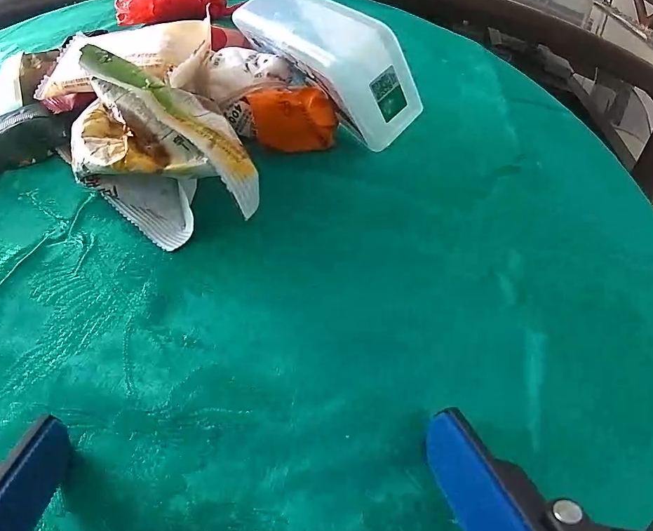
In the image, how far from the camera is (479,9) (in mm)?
396

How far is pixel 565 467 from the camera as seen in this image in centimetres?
10.9

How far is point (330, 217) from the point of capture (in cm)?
16.2

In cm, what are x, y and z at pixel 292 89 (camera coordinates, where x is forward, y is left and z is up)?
(17.4, 1.2, 7.5)

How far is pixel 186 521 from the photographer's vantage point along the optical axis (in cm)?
8.8

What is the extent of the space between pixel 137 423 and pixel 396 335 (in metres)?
0.080

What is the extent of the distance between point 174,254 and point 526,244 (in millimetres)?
139

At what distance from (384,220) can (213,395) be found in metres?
0.092

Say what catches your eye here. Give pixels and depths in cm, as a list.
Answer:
- box [337,57]: 15.5 cm
- orange packet [288,117]: 16.7 cm
- snack bag [156,140]: 12.9 cm

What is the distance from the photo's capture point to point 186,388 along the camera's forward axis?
0.111 metres

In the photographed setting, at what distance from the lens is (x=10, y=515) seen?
58 mm

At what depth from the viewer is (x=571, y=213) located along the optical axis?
0.190 meters

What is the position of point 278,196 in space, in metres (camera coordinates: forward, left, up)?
(0.166, 0.018, 0.027)

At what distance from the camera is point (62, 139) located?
0.168 m

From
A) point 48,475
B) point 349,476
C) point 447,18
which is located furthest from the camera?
point 447,18

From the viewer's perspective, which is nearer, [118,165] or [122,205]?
[118,165]

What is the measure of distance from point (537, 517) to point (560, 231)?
14.5 cm

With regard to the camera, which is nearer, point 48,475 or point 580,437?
point 48,475
